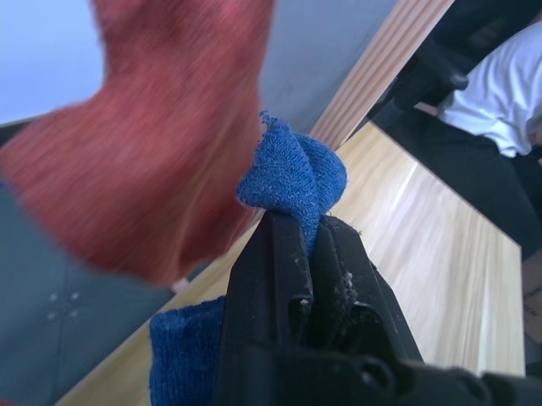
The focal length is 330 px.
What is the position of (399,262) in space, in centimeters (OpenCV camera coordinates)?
(13.1, 5.8, 33.4)

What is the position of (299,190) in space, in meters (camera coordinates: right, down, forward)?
(0.008, -0.004, 0.085)

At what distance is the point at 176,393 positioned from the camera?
76 mm

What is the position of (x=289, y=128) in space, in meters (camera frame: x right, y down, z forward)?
(0.006, -0.023, 0.100)

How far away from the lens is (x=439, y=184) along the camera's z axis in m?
0.437

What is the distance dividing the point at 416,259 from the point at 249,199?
0.304 metres

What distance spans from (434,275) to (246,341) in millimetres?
328

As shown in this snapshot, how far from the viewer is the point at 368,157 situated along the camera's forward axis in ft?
1.438

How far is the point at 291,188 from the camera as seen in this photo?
84 millimetres

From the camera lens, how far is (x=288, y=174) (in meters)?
0.087

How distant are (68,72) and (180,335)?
0.275 feet

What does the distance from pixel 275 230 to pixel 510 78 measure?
3.740ft

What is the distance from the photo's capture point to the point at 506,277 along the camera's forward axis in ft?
1.189

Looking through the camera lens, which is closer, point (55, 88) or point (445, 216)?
point (55, 88)

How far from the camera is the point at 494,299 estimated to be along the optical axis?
0.336 m

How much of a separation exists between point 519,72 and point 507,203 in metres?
0.369

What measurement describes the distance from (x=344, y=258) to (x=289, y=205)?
0.019 m

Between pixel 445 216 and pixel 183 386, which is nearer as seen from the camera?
pixel 183 386

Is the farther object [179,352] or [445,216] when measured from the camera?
[445,216]

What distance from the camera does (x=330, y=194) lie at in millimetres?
95

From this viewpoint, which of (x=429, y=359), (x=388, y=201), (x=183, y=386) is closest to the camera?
(x=183, y=386)

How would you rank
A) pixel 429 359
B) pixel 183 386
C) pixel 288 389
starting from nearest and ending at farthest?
pixel 288 389
pixel 183 386
pixel 429 359

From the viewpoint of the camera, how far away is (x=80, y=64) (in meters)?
0.099
